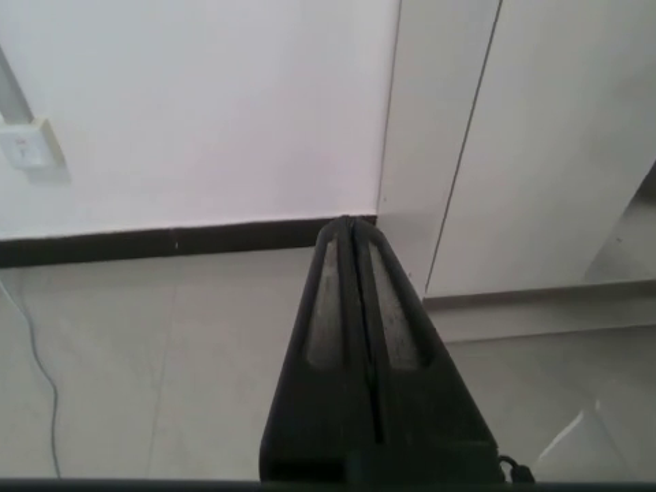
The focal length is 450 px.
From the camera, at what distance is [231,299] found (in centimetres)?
78.4

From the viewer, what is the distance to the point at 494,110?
1.459 feet

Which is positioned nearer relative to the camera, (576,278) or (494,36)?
(494,36)

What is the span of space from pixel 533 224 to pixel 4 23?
72.5 cm

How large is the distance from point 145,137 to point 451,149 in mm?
467

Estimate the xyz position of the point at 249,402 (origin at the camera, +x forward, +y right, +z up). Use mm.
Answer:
(668, -119, -236)

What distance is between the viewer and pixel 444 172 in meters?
0.517

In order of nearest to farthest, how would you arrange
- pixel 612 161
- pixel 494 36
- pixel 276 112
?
pixel 494 36 < pixel 612 161 < pixel 276 112

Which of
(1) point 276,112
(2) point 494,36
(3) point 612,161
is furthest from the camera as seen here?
(1) point 276,112

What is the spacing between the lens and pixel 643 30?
1.370ft

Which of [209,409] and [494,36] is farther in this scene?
[209,409]

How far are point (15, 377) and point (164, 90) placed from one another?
49.9 cm

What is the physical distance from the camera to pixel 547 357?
747mm

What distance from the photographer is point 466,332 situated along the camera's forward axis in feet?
2.441

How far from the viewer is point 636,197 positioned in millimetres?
803

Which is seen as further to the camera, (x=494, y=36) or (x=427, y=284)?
(x=427, y=284)

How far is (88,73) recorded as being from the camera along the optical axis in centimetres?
61.7

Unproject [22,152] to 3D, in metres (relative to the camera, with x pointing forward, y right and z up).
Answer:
(0.648, -0.456, 0.140)

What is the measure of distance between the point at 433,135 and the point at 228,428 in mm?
490

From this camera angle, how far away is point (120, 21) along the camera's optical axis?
583 mm

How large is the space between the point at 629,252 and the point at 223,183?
672 millimetres

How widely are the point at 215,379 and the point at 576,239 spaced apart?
1.827ft

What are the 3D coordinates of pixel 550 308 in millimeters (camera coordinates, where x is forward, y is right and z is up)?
(785, 385, -108)
